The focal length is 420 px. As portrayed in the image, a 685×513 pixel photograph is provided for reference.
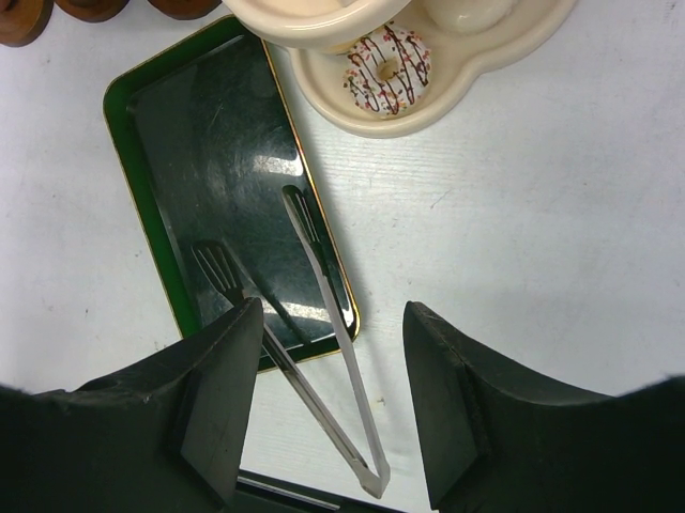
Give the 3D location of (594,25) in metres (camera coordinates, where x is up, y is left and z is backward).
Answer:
(0.174, -0.192, -0.315)

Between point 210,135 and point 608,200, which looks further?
point 210,135

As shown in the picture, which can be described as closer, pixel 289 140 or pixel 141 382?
pixel 141 382

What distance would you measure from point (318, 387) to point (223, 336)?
0.324m

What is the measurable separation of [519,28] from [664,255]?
0.206 m

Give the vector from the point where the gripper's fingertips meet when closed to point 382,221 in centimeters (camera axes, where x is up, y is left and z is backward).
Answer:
(4.8, -4.0, -22.5)

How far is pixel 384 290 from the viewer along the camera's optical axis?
38.0 cm

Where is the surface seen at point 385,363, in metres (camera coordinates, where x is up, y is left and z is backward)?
(-0.100, -0.042, -0.387)

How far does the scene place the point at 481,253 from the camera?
354 mm

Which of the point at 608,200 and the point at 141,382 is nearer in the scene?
the point at 141,382

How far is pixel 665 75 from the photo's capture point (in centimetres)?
30.6

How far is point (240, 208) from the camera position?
40.5cm

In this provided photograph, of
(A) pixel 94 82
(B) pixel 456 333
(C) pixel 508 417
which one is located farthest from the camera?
(A) pixel 94 82

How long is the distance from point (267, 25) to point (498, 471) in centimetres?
23.9

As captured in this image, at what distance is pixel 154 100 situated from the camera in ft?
1.376

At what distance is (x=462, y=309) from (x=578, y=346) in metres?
0.096

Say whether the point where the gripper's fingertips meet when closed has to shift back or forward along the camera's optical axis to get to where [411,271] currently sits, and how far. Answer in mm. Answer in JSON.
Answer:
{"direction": "forward", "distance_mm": 222}

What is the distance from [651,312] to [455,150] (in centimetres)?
19.9

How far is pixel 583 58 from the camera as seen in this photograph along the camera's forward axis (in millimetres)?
319

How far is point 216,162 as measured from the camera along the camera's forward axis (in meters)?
0.407

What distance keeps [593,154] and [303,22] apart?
9.57 inches

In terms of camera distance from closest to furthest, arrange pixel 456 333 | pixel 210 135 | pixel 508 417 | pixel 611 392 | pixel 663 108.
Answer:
pixel 508 417 → pixel 456 333 → pixel 663 108 → pixel 611 392 → pixel 210 135

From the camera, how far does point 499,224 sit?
0.348 metres

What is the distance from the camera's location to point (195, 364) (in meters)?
0.086

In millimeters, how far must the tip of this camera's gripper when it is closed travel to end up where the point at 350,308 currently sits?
230

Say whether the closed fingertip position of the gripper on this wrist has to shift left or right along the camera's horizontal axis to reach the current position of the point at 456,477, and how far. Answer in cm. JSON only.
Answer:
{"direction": "right", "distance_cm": 2.6}

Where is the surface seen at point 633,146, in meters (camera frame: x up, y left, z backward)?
(0.082, -0.222, -0.316)
